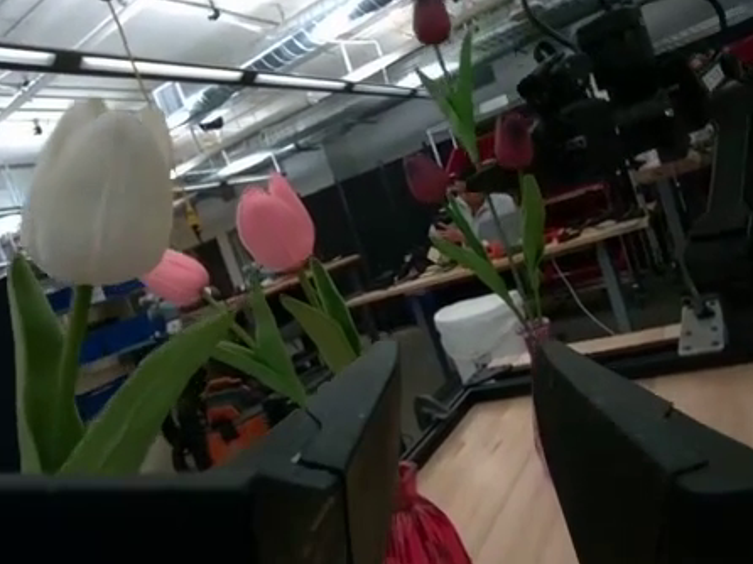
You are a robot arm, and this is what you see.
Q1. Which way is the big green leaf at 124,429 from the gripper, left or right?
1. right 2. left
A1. 2

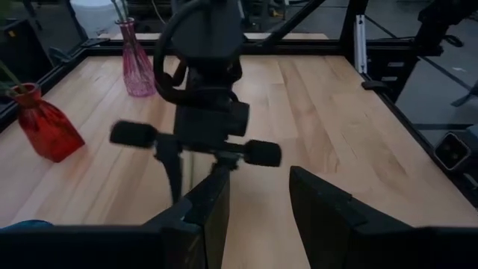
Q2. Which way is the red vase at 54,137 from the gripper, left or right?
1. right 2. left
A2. 2

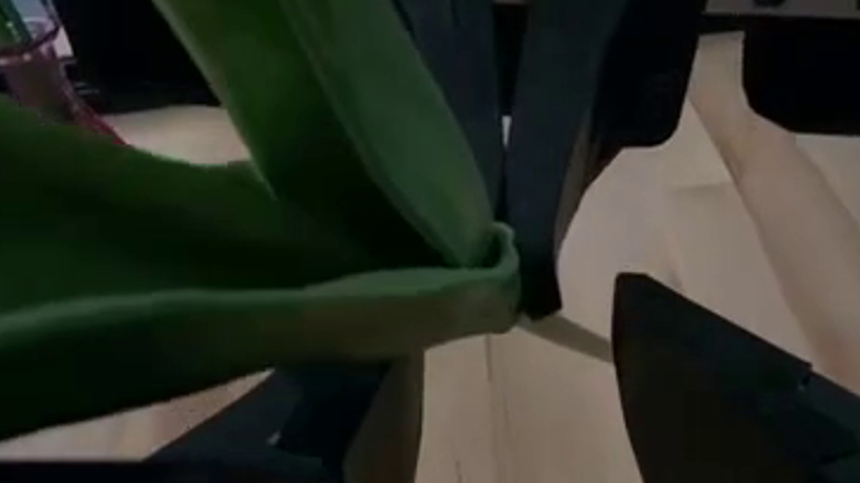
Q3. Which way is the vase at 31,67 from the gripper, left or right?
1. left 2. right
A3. 1

